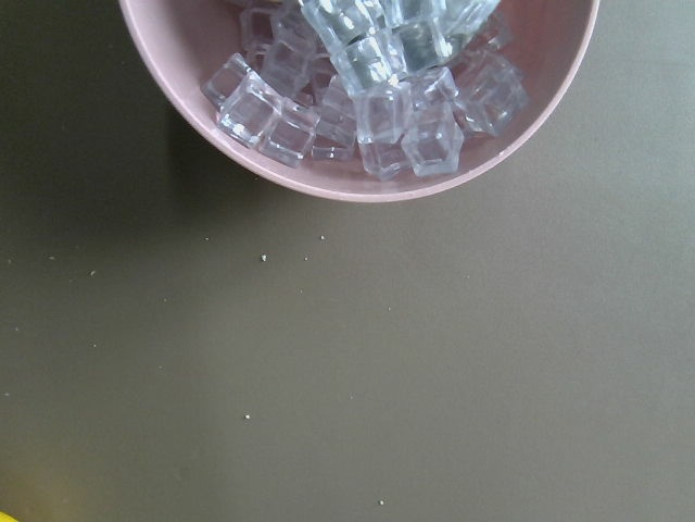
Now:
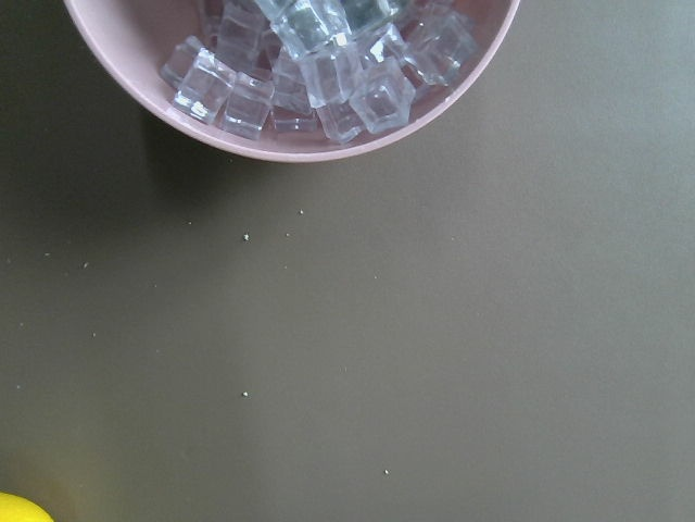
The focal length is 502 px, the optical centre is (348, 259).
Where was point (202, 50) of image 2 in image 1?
[250, 71]
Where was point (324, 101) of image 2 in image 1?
[371, 138]
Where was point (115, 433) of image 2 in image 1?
[107, 449]
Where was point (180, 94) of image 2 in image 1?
[228, 116]
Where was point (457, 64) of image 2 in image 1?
[507, 115]
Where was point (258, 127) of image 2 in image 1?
[299, 155]
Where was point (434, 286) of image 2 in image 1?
[446, 322]
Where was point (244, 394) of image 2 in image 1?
[246, 416]
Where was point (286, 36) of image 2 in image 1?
[342, 70]
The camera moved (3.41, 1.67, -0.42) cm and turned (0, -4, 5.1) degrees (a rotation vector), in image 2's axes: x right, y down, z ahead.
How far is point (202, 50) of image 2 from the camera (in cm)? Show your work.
Same point in image 1: (250, 71)
Lens distortion: small
With the camera's turn undone = (250, 71) rotated by (0, 4, -5.1) degrees = (270, 81)
Shift in x = 270 - 202 = 68 px
Pixels from centre = 270 - 348 = -78 px
Depth = (focal length * move right - pixels from centre * move ahead) / shift = (502 * 3.41 - (-78) * (-0.42)) / 68 = (1711.82 - 32.76) / 68 = 1679.06 / 68 = 24.7 cm
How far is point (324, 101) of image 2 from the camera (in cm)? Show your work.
Same point in image 1: (371, 138)
Lens distortion: small
With the camera's turn undone = (371, 138) rotated by (0, 4, -5.1) degrees = (395, 134)
Shift in x = 395 - 324 = 71 px
Pixels from centre = 395 - 348 = 47 px
Depth = (focal length * move right - pixels from centre * move ahead) / shift = (502 * 3.41 - 47 * (-0.42)) / 71 = (1711.82 - (-19.74)) / 71 = 1731.56 / 71 = 24.4 cm
